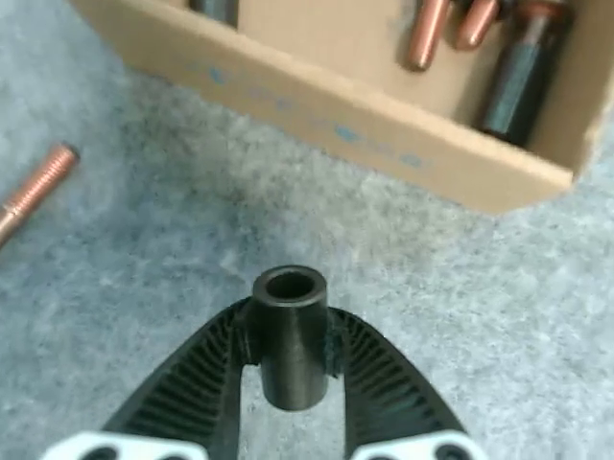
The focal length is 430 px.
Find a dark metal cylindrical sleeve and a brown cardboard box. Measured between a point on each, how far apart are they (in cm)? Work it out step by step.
Dark metal cylindrical sleeve: at (291, 309), depth ~ 10.4 cm
Brown cardboard box: at (331, 83), depth ~ 11.3 cm
Difference across the image ~ 5.8 cm
Depth difference = 11.3 - 10.4 = 0.9 cm
Total distance = sqrt(difference across the image**2 + depth difference**2) = sqrt(5.8**2 + 0.9**2) = 5.9 cm
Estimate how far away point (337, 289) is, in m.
0.16
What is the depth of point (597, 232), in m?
0.16
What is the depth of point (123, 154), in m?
0.16
